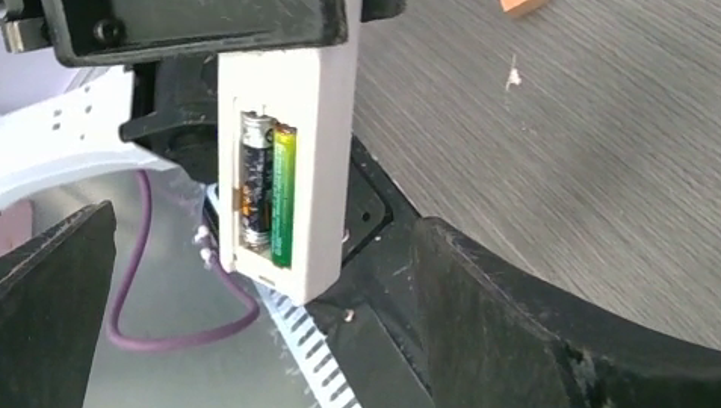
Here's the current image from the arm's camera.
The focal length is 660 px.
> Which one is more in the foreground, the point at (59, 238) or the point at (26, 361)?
the point at (26, 361)
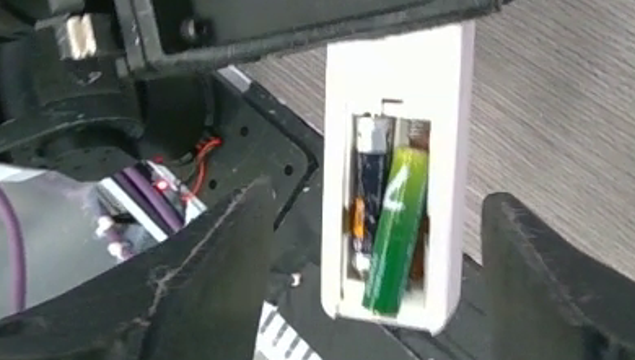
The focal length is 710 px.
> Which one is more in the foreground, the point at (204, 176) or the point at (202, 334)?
the point at (202, 334)
